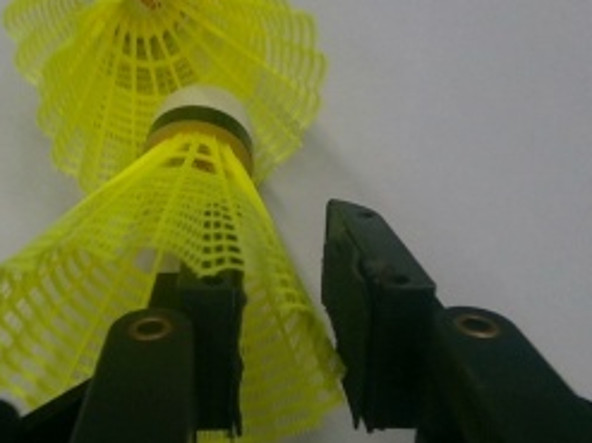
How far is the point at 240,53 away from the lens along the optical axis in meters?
0.141

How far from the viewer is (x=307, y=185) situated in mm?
149

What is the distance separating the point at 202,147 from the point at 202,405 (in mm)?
43

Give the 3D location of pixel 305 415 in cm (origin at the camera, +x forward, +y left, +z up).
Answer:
(11.1, -0.2, -4.1)

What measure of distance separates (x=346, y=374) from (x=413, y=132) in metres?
0.100

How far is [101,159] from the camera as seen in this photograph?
12.9cm

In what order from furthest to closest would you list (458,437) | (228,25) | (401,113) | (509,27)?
(509,27)
(401,113)
(228,25)
(458,437)

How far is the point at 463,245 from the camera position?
0.148 m

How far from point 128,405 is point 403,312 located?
0.129ft

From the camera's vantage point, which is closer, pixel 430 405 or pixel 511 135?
pixel 430 405

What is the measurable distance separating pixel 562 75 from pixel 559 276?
0.081m

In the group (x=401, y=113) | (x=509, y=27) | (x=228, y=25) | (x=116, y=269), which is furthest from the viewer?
(x=509, y=27)

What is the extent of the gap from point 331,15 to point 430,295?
0.466 ft

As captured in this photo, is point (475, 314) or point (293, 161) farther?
point (293, 161)

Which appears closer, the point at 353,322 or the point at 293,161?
the point at 353,322

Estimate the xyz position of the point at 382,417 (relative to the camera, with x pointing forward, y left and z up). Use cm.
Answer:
(7.9, -1.2, -2.9)

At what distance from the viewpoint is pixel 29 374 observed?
0.090m

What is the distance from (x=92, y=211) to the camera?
82mm

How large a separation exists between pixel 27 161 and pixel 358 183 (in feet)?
0.308

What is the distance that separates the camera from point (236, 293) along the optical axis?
0.074 metres

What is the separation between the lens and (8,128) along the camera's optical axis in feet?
0.468

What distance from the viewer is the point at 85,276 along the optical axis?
9.5 cm

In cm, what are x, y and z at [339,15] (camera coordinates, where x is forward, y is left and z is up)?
(18.9, -1.5, 7.5)
